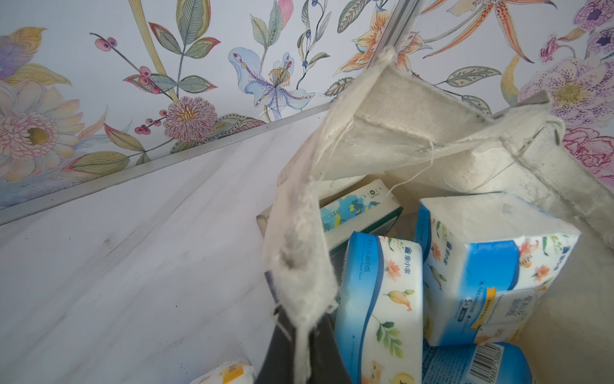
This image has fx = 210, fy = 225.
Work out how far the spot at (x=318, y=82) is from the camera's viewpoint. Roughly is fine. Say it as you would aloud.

fifty-one centimetres

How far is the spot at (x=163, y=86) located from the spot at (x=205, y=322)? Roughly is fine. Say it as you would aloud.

thirty-one centimetres

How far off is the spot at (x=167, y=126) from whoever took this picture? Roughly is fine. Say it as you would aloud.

thirty-five centimetres

